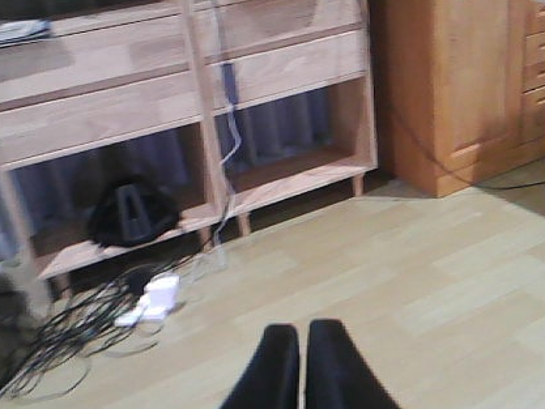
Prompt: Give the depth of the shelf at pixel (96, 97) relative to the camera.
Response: approx. 175.6cm

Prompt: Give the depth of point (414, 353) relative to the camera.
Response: approx. 151.1cm

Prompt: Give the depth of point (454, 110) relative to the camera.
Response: approx. 210.7cm

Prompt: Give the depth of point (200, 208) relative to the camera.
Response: approx. 211.7cm

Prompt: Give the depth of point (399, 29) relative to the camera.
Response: approx. 209.8cm

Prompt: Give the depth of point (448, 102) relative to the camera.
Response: approx. 208.6cm

